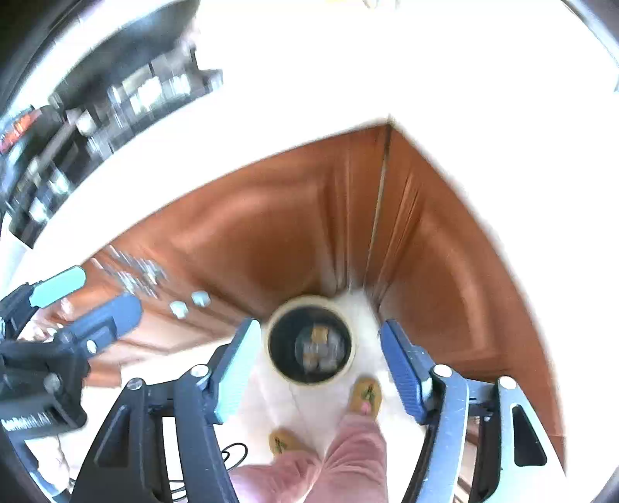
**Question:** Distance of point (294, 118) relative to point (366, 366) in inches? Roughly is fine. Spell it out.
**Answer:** Thirty-one inches

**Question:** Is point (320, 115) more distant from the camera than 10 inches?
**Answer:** No

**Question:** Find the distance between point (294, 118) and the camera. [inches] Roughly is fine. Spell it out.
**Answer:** Eight inches

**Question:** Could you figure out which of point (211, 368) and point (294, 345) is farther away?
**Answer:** Point (294, 345)

